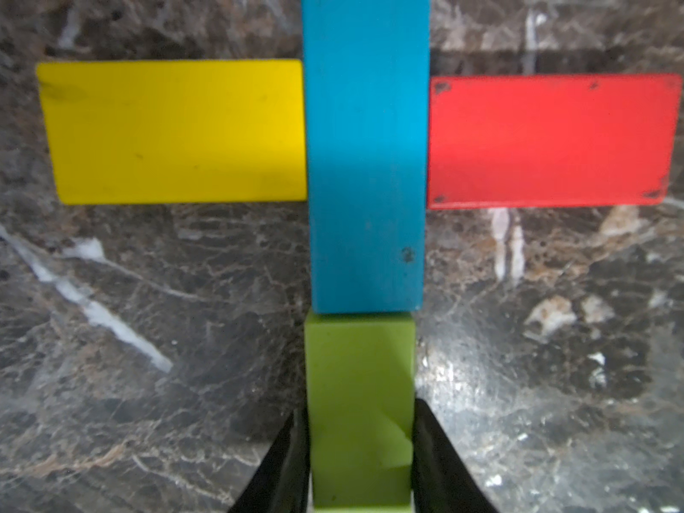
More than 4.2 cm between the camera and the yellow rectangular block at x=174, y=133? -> yep
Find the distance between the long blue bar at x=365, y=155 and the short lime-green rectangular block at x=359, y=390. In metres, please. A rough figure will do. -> about 0.06 m
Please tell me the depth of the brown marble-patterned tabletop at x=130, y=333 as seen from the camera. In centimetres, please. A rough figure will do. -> about 9 cm
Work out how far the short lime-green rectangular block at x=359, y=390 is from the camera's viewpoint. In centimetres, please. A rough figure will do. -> about 8 cm
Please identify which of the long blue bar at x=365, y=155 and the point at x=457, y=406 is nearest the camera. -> the long blue bar at x=365, y=155
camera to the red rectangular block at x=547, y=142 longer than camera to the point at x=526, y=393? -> nope
